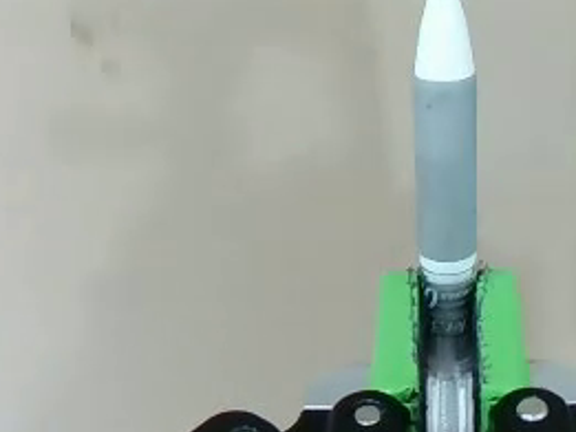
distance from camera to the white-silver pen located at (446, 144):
4.9 inches
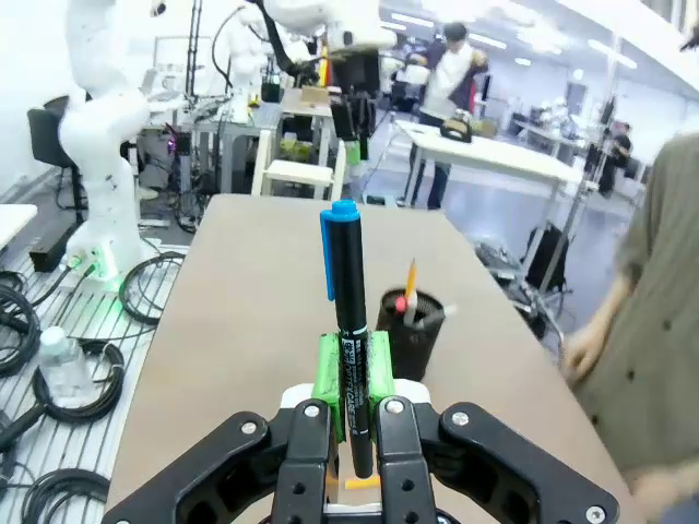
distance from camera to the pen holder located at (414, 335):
17.3 inches
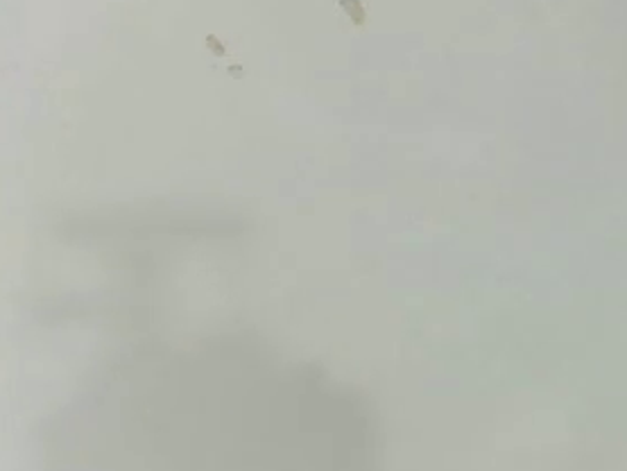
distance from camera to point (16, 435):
13.6 inches
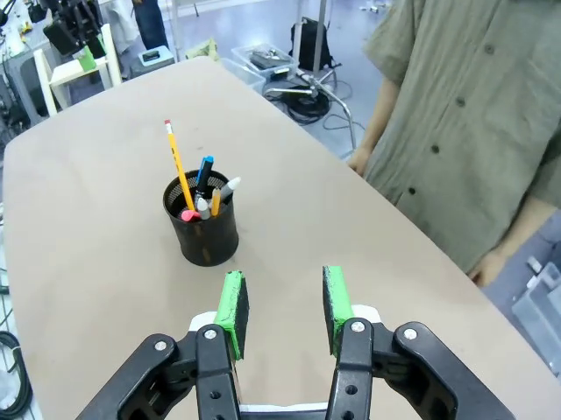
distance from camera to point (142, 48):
104.0 inches
